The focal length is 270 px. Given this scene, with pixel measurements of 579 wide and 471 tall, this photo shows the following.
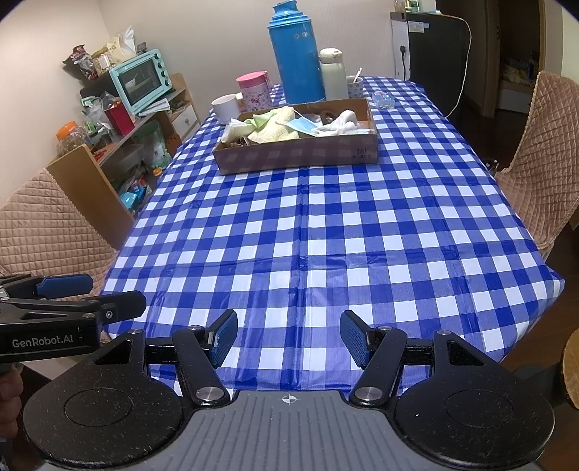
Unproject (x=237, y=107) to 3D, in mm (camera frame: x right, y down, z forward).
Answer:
(-165, -458, 766)

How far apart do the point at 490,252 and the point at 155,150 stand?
4.960 ft

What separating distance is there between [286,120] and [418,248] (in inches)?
15.53

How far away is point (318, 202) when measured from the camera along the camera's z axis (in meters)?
0.452

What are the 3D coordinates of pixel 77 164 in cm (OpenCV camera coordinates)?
(-79.7, -32.5, 74.9)

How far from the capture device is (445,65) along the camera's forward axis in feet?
2.733

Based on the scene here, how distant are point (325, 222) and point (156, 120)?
1.269m

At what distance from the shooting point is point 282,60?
628mm

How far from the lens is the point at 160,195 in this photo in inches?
23.22

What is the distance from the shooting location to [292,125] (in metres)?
0.549

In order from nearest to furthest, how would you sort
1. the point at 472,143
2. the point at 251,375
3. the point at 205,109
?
the point at 251,375 < the point at 205,109 < the point at 472,143

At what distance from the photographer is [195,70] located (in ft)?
4.144

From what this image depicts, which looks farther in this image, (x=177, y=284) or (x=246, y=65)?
(x=246, y=65)

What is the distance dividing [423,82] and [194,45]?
1224 mm

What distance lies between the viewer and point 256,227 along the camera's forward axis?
444 millimetres

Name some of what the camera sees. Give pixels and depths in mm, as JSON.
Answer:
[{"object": "blue-checked table", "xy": [326, 232], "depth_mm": 405}]

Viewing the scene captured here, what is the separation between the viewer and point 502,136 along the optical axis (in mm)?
1766

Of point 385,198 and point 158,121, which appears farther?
point 158,121
